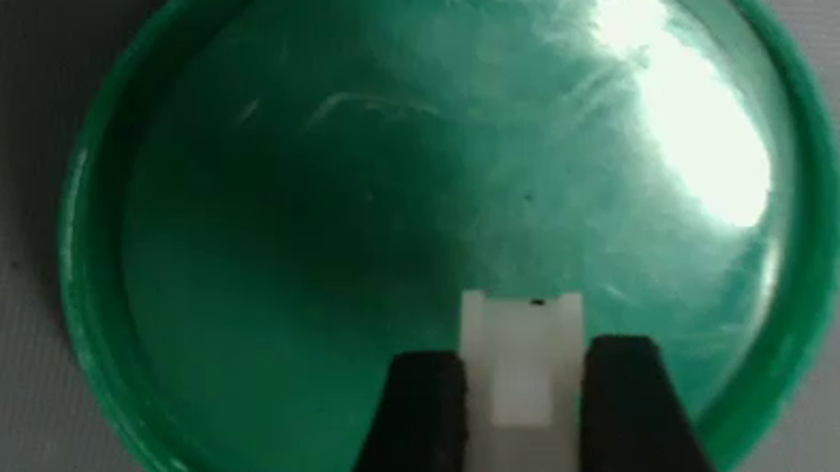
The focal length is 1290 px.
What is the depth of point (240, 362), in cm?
15.4
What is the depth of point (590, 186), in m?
0.150
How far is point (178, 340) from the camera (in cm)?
15.2
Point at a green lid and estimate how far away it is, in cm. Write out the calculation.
Pixel: (417, 199)
Endpoints: (60, 280), (829, 123)
Apparent size = √((829 - 60)² + (280 - 123)²) = 785 px
Real size ≈ 8.9 cm
Distance = focal length × real size / apparent size = 1290 × 8.9 / 785 = 14.6 cm
